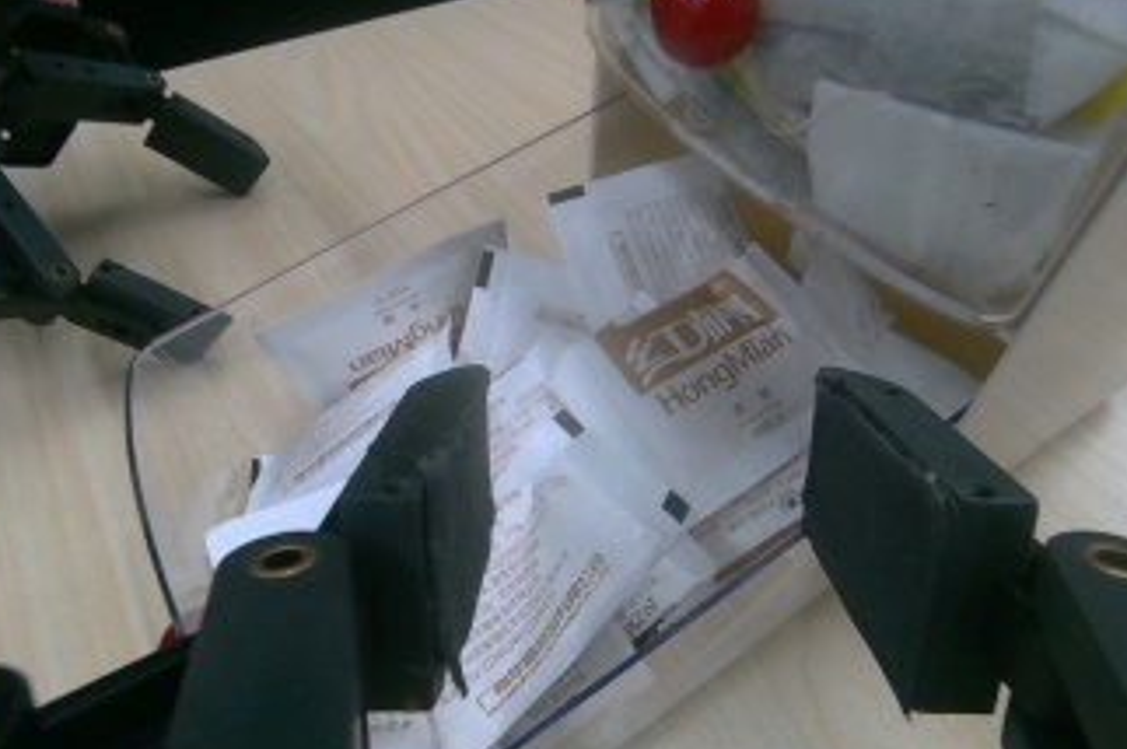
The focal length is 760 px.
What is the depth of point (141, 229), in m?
0.290
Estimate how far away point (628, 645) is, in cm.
15.1
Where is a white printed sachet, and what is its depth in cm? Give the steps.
Pixel: (337, 344)
Edge pixels: (376, 273), (412, 345)
Apparent span = sqrt((412 - 376)^2 + (345 - 273)^2) = 80 px
Physical span: about 2.2 cm
Distance = focal length * physical span / apparent span = 760 * 2.2 / 80 = 20.9 cm
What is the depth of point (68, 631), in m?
0.191
